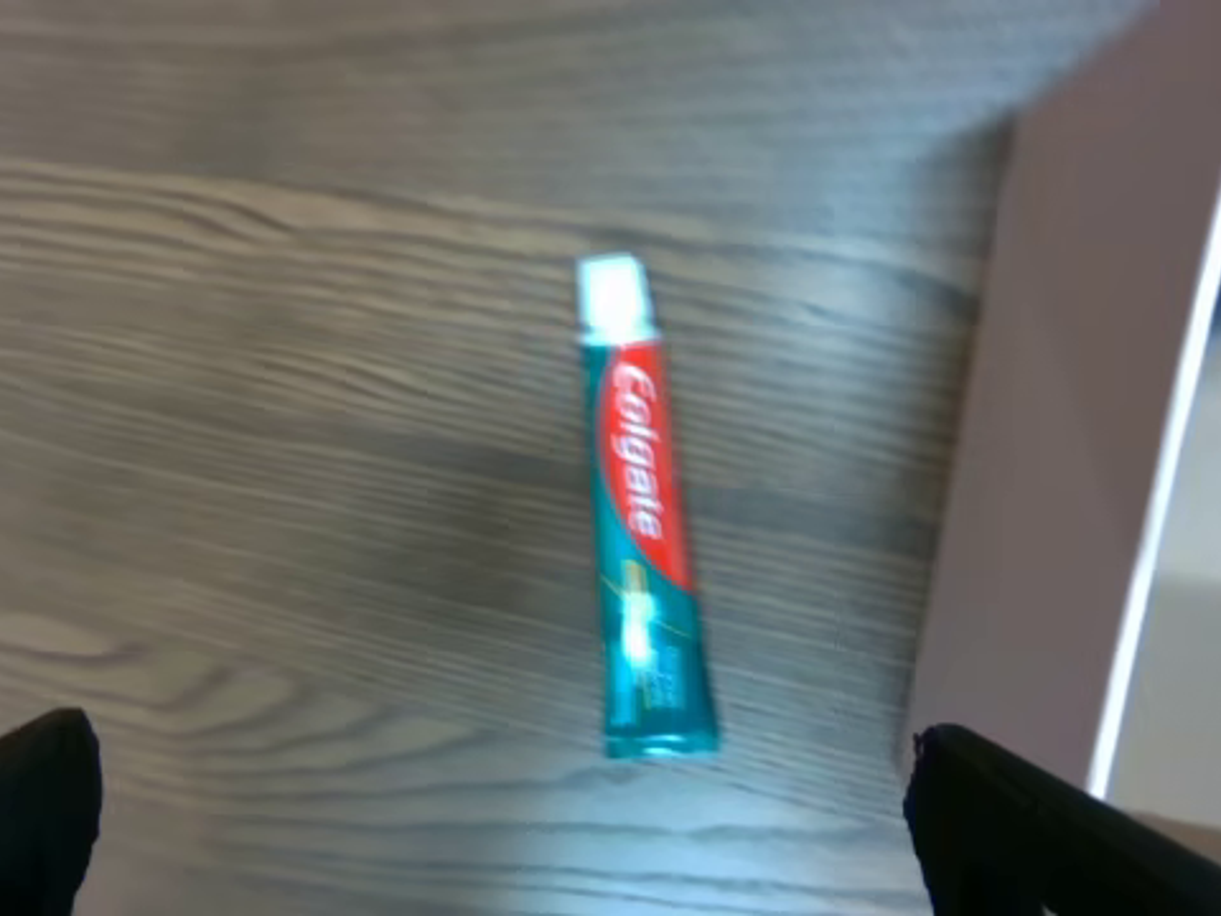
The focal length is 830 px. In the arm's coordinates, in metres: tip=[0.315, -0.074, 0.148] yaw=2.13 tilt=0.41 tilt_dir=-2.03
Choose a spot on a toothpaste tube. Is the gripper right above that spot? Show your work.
Toothpaste tube: pixel (657, 685)
Where the gripper would land: (620, 529)
Error right in the picture ≈ 0.011 m
Error up in the picture ≈ -0.045 m
Picture right, in the arm's axes = (cos(yaw), sin(yaw)) = (cos(2.13), sin(2.13)) = (-0.531, 0.848)
Picture up, in the arm's axes = (-sin(yaw), cos(yaw)) = (-0.848, -0.531)
Move = error right × picture right + error up × picture up = 0.011 × (-0.531, 0.848) + (-0.045) × (-0.848, -0.531) = (0.032, 0.033) m
New position = tip + move = (0.315, -0.074) + (0.032, 0.033) = (0.347, -0.041) m
Distance to move = √(0.032² + 0.033²) = 0.046 m
Lined up (within 0.02 m)? 0.046 ≥ 0.02, so no
